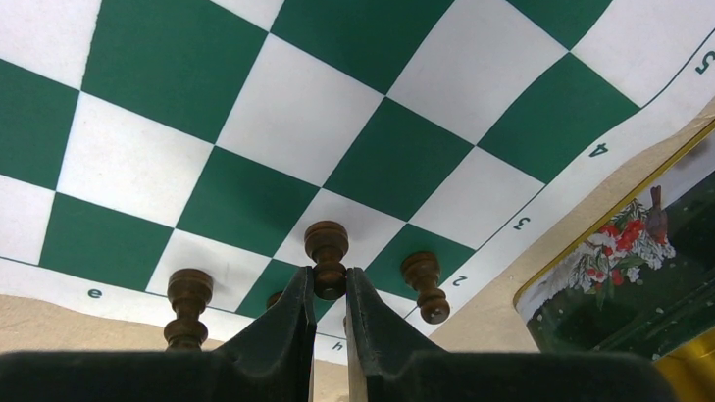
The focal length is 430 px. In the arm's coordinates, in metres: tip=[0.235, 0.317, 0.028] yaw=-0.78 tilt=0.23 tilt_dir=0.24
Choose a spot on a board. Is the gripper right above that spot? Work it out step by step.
Board: at (152, 125)
Going straight down, the gripper lands at: (326, 244)
Gap right in the picture ≈ -0.050 m
Gap up in the picture ≈ 0.053 m
Picture right, in the arm's axes = (cos(yaw), sin(yaw)) = (cos(-0.78), sin(-0.78)) = (0.711, -0.703)
Picture up, in the arm's axes = (-sin(yaw), cos(yaw)) = (0.703, 0.711)
Move = gap right · picture right + gap up · picture up = -0.050 · (0.711, -0.703) + 0.053 · (0.703, 0.711) = (0.002, 0.073) m
New position = tip + move = (0.235, 0.317) + (0.002, 0.073) = (0.237, 0.390) m
Distance to move = √(0.002² + 0.073²) = 0.073 m
Lined up (within 0.02 m)? 0.073 ≥ 0.02, so no
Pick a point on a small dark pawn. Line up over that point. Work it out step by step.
Small dark pawn: at (421, 266)
Going straight down, the gripper lands at: (326, 244)
Gap right in the picture ≈ 0.037 m
Gap up in the picture ≈ -0.010 m
Picture right, in the arm's axes = (cos(yaw), sin(yaw)) = (cos(-0.78), sin(-0.78)) = (0.711, -0.703)
Picture up, in the arm's axes = (-sin(yaw), cos(yaw)) = (0.703, 0.711)
Move = gap right · picture right + gap up · picture up = 0.037 · (0.711, -0.703) + (-0.010) · (0.703, 0.711) = (0.019, -0.033) m
New position = tip + move = (0.235, 0.317) + (0.019, -0.033) = (0.254, 0.284) m
Distance to move = √(0.019² + (-0.033)²) = 0.038 m
Lined up before moving (within 0.02 m)? 0.038 ≥ 0.02, so no
